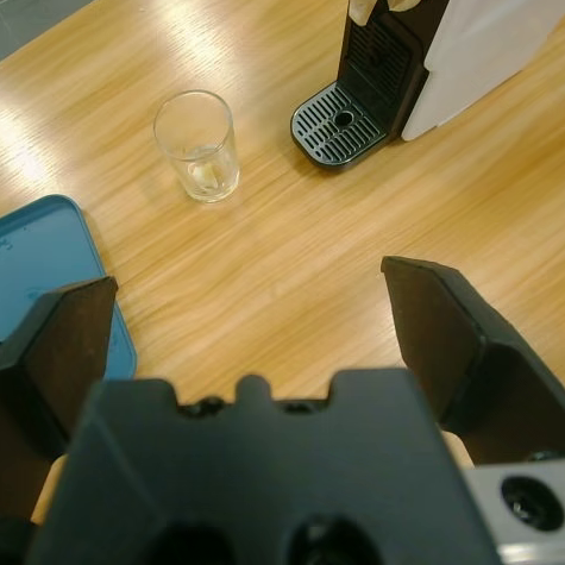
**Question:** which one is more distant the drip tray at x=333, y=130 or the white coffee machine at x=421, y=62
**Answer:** The drip tray.

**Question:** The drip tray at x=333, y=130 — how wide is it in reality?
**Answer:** 3.3 in.

